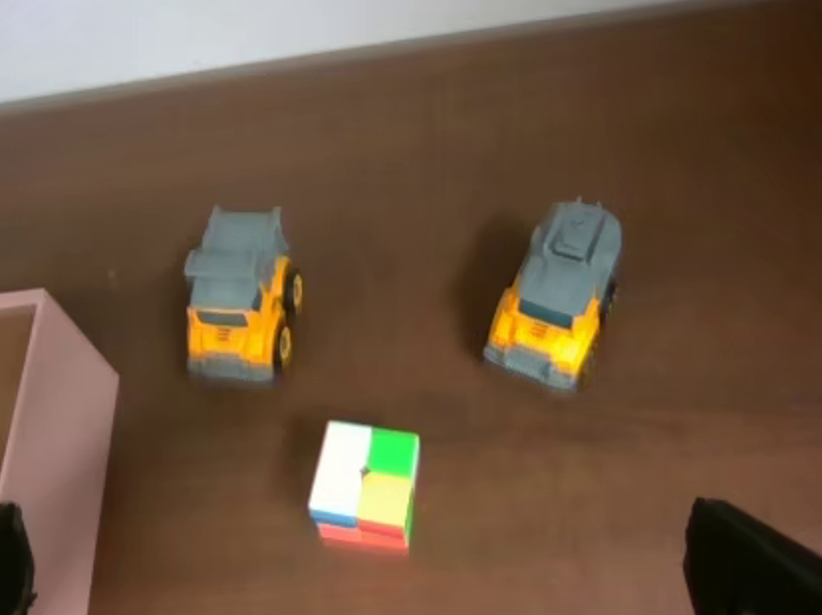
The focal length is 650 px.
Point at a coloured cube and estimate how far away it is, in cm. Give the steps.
Location: (370, 455)
Edge pixels: (314, 480), (414, 493)
Size in pixels = sqrt((414 - 314)^2 + (493 - 480)^2) = 101 px
Physical size ≈ 5.2 cm
Depth = focal length * physical size / size in pixels = 650 * 5.2 / 101 = 33.5 cm
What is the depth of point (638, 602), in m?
0.33
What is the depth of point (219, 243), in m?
0.42
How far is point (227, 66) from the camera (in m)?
0.63
